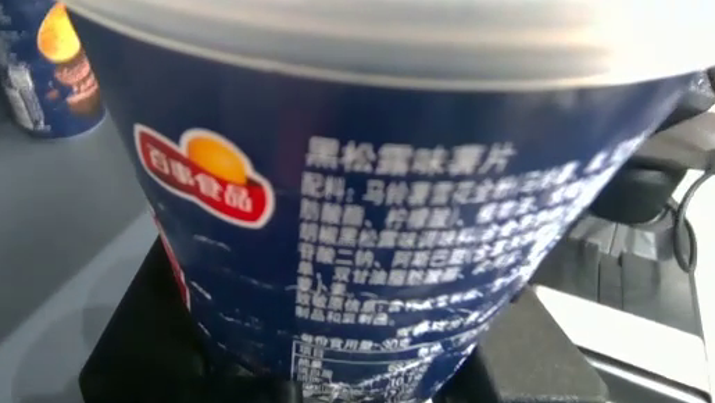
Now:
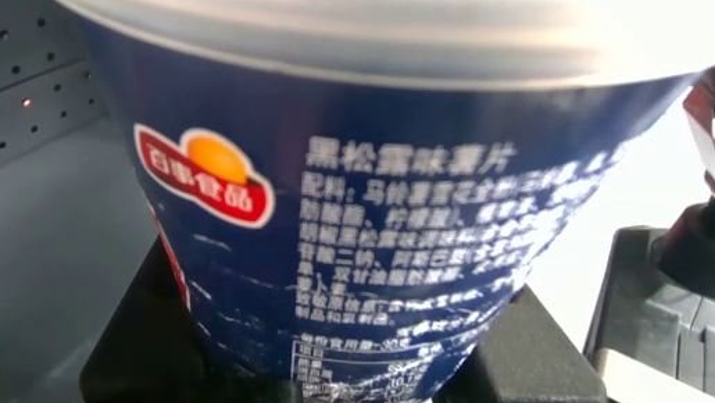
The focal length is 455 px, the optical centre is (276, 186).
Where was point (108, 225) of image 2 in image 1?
[4, 234]
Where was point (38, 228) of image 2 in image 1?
out of view
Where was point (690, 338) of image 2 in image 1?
[609, 263]
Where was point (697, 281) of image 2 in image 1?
[614, 211]
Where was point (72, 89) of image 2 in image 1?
out of view
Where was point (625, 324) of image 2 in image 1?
[551, 259]
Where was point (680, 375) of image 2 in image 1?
[602, 299]
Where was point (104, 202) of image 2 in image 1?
out of view
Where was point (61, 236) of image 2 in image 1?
out of view
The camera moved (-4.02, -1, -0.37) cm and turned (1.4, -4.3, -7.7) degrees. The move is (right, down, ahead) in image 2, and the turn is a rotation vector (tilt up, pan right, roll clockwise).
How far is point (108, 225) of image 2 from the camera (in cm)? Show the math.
Match in image 1: (4, 234)
Lens distortion: small
Corrected for the turn = (4, 234) rotated by (-1.4, 4.3, 7.7) degrees = (43, 210)
Parallax in x = 43 − 108 = -65 px
Pixels from centre = 43 − 276 = -233 px
Depth = (focal length × move right − pixels from centre × move ahead) / parallax = (455 × (-4.02) − (-233) × (-0.37)) / (-65) = (-1829.1 − 86.21) / (-65) = -1915.31 / (-65) = 29.5 cm
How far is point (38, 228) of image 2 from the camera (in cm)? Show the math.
Match in image 1: out of view, so can't triangulate
Estimated depth ≈ 27.7 cm
